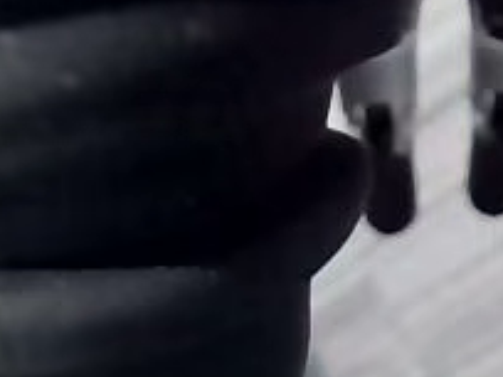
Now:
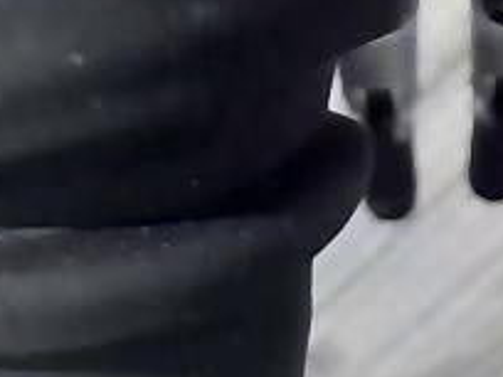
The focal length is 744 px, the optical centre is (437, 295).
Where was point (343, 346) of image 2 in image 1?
[383, 287]
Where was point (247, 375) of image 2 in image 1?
on the gripper
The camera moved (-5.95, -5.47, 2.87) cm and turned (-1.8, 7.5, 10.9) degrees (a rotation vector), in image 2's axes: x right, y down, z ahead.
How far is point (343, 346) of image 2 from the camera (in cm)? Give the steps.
Match in image 1: (383, 287)
Lens distortion: small
Without the rotation = (383, 287) rotated by (1.8, -7.5, -10.9) degrees = (281, 283)
Disparity in y = 283 - 346 = -63 px
Pixels from centre = 283 - 295 = -12 px
Depth = (focal length * move down - pixels from centre * move ahead) / disparity = (744 * (-5.47) - (-12) * 2.87) / (-63) = (-4069.68 - (-34.44)) / (-63) = -4035.24 / (-63) = 64.1 cm
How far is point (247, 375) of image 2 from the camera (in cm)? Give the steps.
Match in image 1: it moves with the camera, so can't triangulate
Depth ≈ 6.2 cm
